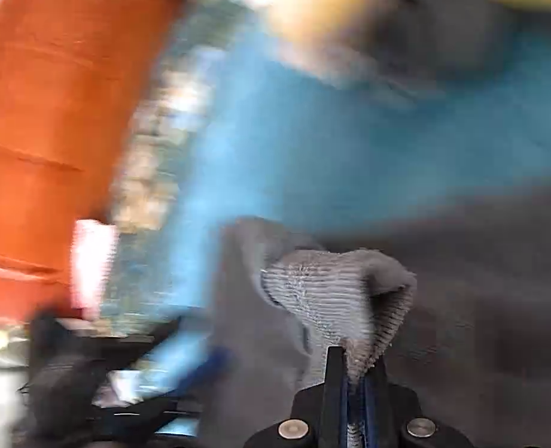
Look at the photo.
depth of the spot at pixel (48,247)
79.8cm

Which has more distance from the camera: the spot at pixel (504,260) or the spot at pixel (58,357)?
The spot at pixel (58,357)

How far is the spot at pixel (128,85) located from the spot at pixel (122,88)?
2.0cm

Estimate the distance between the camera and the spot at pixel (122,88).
89.1cm

